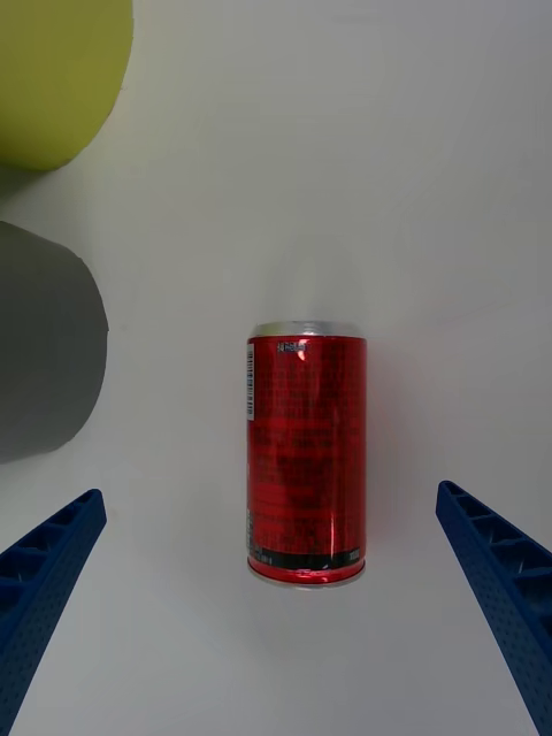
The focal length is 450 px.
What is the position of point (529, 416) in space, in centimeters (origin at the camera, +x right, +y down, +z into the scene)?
(10.1, 1.8, 17.8)

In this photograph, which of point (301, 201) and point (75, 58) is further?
point (75, 58)

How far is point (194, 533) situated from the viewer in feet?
0.852

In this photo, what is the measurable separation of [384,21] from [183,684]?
1.205 ft

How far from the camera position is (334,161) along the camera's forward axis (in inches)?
8.72

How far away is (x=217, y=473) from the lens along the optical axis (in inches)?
9.94

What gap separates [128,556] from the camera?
11.27 inches

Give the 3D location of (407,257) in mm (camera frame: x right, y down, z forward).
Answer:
(60, -51, 202)

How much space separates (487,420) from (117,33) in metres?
0.313

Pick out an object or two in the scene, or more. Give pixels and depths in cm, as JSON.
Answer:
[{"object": "can", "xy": [305, 452], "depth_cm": 17.4}]

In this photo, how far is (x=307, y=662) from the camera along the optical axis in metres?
0.223

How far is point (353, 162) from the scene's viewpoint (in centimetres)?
21.6

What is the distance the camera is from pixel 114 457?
0.961 feet

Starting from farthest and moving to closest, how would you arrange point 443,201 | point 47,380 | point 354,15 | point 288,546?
point 47,380 > point 354,15 > point 443,201 > point 288,546

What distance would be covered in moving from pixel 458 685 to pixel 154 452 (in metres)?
0.192

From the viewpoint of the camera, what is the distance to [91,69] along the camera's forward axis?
0.276 metres

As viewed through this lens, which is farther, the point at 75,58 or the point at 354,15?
the point at 75,58

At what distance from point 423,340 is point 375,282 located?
36 millimetres
